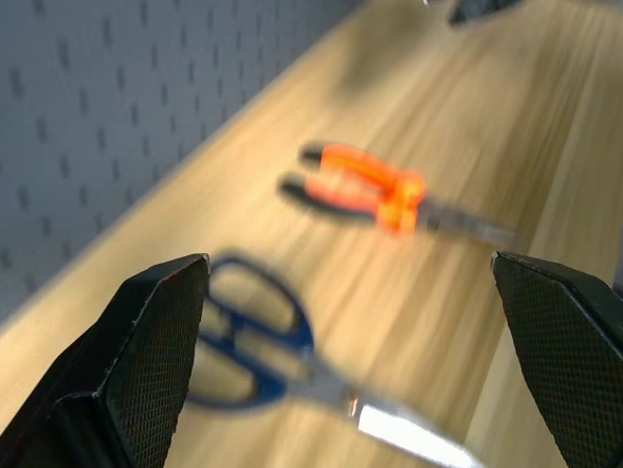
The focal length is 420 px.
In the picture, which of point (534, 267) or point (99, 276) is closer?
point (534, 267)

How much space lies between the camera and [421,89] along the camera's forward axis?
0.36 meters

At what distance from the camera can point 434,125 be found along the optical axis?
13.18 inches

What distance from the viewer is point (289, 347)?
0.731 feet

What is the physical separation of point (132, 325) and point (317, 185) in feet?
0.76

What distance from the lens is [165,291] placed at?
7.9 cm

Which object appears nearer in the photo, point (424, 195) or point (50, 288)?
point (50, 288)

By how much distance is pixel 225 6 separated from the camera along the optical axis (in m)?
0.26

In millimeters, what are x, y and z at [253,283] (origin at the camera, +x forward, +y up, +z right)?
(248, -29, -34)

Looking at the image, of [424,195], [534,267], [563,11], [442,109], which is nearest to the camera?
[534,267]

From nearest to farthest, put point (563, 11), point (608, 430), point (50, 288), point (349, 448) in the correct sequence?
point (608, 430)
point (349, 448)
point (50, 288)
point (563, 11)

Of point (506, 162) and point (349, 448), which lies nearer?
point (349, 448)

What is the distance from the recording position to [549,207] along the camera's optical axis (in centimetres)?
29.3

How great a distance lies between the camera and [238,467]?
7.64 inches

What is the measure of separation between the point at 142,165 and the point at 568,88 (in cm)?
37.0

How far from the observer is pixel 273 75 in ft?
1.14

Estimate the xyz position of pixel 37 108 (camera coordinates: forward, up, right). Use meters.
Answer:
(0.188, 0.057, -0.125)

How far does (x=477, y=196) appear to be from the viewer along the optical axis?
0.29 meters

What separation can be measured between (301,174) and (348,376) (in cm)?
14.3

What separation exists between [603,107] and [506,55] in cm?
9.9

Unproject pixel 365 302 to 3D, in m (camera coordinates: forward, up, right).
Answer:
(0.245, -0.040, 0.032)

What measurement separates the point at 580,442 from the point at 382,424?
14.5 cm

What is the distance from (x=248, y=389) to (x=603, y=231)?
0.26m
